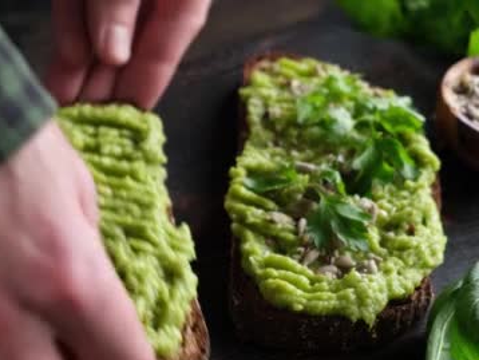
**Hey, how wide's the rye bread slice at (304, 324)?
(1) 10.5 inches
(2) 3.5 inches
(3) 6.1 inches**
2

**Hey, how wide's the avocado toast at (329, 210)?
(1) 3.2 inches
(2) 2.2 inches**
1

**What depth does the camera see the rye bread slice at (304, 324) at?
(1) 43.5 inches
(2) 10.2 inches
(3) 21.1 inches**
3

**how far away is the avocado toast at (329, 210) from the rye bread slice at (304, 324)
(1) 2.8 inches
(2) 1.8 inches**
2

